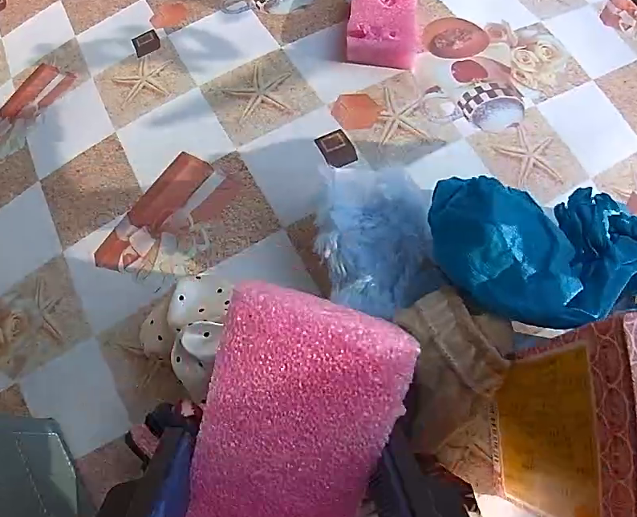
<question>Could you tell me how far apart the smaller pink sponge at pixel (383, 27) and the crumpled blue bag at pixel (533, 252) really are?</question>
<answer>18.8 centimeters</answer>
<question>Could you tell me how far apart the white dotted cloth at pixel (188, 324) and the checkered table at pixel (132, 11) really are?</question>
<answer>28.9 centimeters</answer>
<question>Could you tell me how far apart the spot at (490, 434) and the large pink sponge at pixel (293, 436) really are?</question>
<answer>18.4 centimeters</answer>
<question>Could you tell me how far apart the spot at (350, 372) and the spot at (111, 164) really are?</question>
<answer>26.9 centimeters</answer>
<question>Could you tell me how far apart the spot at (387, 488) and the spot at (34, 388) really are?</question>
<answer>26.1 centimeters</answer>
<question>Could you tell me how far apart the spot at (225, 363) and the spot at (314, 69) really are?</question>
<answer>26.9 centimeters</answer>
